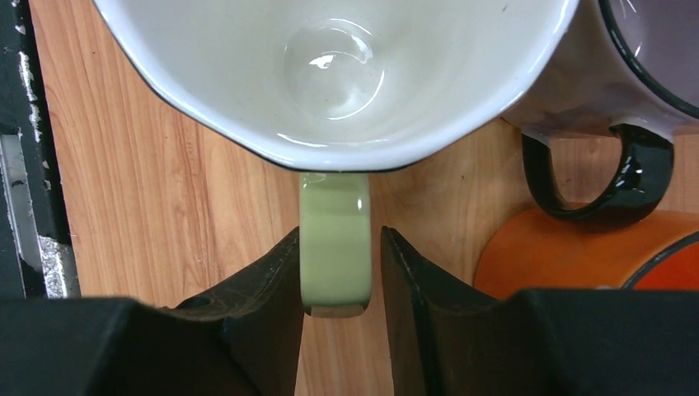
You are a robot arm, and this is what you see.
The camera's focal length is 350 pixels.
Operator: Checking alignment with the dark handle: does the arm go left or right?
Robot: right
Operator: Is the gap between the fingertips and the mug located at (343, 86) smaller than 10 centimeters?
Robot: yes
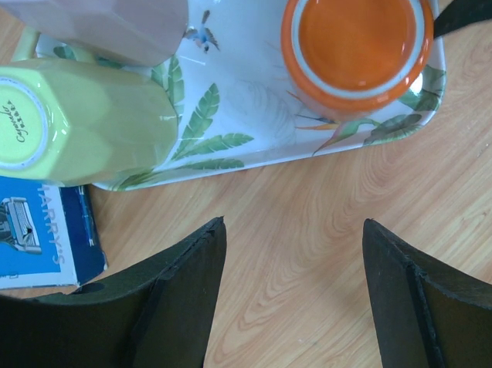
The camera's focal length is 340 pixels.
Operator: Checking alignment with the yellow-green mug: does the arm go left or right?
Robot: left
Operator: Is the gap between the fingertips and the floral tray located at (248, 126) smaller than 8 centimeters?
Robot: no
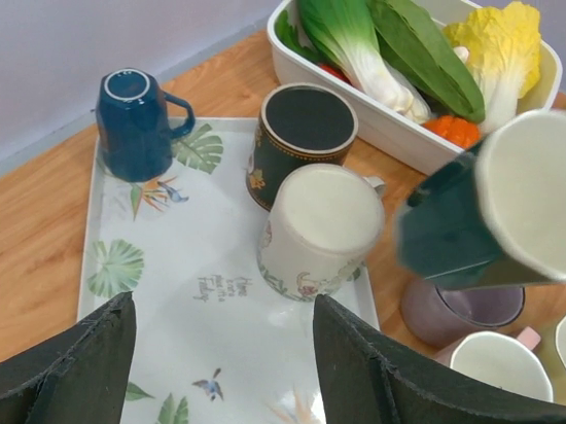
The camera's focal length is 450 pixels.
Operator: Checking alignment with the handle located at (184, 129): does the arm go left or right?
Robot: left
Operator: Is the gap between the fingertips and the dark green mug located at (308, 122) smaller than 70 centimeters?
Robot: yes
